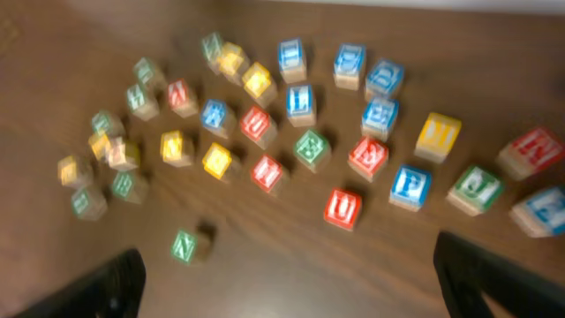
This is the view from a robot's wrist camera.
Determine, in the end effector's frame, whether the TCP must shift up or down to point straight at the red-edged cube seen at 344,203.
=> Shift down.
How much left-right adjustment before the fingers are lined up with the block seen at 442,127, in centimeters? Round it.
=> It comes to 16 centimeters right.
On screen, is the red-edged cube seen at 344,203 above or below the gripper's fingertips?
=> The red-edged cube seen at 344,203 appears above the gripper's fingertips in the picture.
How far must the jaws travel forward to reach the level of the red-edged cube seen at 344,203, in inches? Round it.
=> Roughly 7 inches ahead of the tips.
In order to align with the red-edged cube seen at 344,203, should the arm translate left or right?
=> Right, that's it.
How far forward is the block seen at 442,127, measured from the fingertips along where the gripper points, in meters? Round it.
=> It's 0.20 meters.
